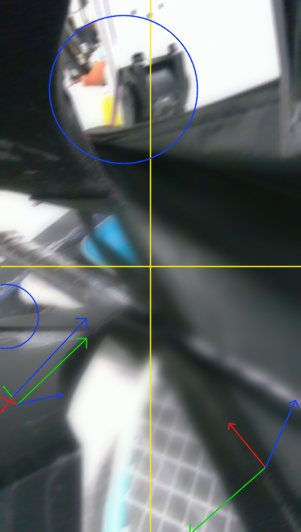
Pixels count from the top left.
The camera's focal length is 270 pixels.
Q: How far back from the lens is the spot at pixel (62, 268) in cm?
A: 18.8 cm
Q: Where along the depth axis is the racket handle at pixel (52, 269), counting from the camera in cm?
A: 19.1 cm
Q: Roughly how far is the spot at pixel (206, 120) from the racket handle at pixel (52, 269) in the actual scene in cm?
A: 13.4 cm
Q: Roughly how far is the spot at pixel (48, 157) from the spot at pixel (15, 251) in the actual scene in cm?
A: 16.2 cm
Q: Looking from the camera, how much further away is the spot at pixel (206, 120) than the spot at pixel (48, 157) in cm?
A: 6.3 cm
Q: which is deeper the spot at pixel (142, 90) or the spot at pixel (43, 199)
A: the spot at pixel (142, 90)
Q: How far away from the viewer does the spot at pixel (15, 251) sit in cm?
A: 21.5 cm
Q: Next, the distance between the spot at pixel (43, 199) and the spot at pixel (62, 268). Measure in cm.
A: 7.8 cm
